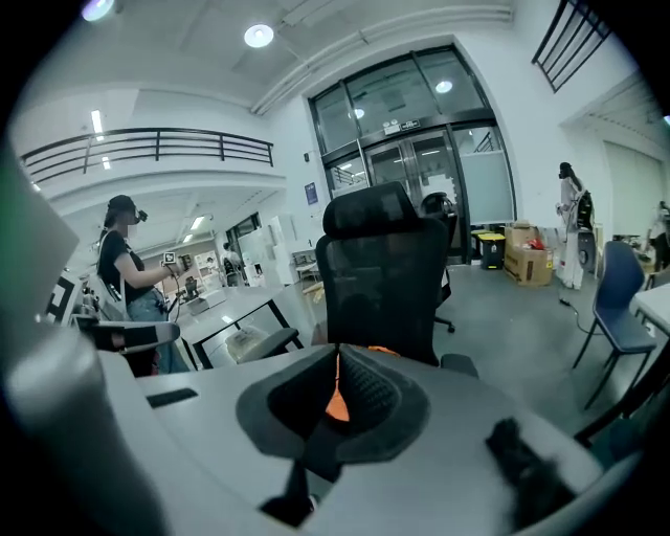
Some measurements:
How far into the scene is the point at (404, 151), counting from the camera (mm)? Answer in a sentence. From the viewpoint of this photo, the point at (404, 151) is 2360 mm away.
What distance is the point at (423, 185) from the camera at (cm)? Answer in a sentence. From where the picture was taken, the point at (423, 185) is about 241.3 cm away.
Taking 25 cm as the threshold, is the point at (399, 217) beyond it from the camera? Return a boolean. True
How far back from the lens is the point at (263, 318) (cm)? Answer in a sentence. The point at (263, 318) sits 223.5 cm from the camera.
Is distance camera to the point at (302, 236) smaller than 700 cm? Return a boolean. True
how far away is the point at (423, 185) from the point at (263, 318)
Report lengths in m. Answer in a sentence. The actual distance between the point at (263, 318) and the point at (423, 185) is close to 3.477 m.
